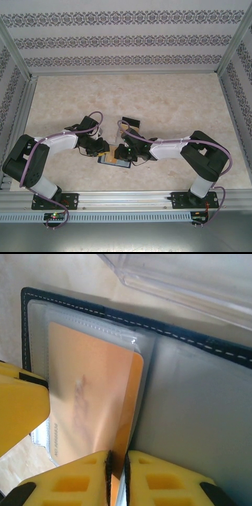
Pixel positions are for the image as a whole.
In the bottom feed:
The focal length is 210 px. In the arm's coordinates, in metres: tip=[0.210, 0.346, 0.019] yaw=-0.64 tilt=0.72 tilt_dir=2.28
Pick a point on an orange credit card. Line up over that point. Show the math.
Orange credit card: pixel (91, 396)
Spot straight below the gripper: (118, 460)
Offset right in the image ≈ -0.016 m
Offset up in the image ≈ 0.027 m
Image right, in the arm's axes = (cos(yaw), sin(yaw)) = (cos(-0.64), sin(-0.64)) = (0.802, -0.597)
Image up, in the arm's axes = (-sin(yaw), cos(yaw)) = (0.597, 0.802)
Move = offset right * image right + offset up * image up = -0.016 * (0.802, -0.597) + 0.027 * (0.597, 0.802) = (0.003, 0.031) m
New position = tip + move = (0.210, 0.346) + (0.003, 0.031) = (0.213, 0.377) m
Length of the move = sqrt(0.003^2 + 0.031^2) = 0.031 m
Already lined up (within 0.02 m)? 0.031 >= 0.02, so no
